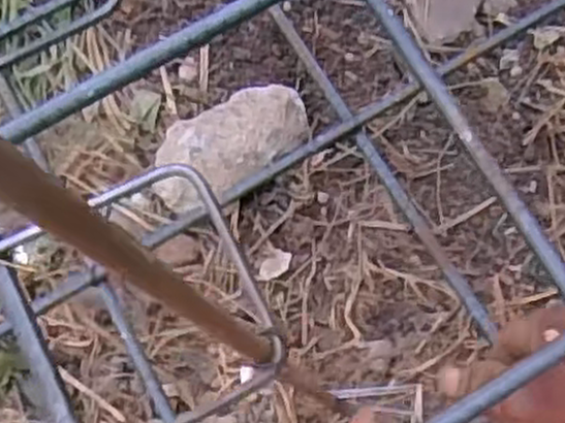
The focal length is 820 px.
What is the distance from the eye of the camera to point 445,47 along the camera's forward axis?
56.4 cm

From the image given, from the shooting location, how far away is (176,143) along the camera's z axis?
0.536 metres

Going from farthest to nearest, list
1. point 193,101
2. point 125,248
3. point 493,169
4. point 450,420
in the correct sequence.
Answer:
point 193,101 → point 493,169 → point 450,420 → point 125,248

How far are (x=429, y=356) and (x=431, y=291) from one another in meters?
0.042

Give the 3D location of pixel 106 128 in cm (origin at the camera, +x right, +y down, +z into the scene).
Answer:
(-11.4, -5.5, 56.6)

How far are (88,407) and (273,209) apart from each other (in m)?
0.164

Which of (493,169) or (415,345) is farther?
(415,345)

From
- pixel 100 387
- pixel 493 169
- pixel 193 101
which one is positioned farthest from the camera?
pixel 193 101

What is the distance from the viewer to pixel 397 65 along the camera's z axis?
22.41 inches

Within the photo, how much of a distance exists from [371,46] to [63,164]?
22.0cm

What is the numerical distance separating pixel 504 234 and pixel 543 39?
0.469ft

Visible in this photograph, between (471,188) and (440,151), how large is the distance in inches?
1.31

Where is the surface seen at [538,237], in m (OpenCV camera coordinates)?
(0.096, 0.010, 0.301)

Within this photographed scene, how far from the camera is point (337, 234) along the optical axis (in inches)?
21.57

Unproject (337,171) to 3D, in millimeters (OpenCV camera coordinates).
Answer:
(37, -27, 554)

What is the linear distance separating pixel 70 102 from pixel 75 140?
0.231 metres

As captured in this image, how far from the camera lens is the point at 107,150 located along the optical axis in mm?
564

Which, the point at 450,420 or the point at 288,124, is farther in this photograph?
the point at 288,124

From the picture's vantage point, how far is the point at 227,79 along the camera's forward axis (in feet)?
1.912

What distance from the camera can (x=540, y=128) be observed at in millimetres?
549

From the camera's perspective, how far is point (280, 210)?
549 millimetres

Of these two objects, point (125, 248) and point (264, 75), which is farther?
point (264, 75)

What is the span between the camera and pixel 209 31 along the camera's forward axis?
1.122 feet
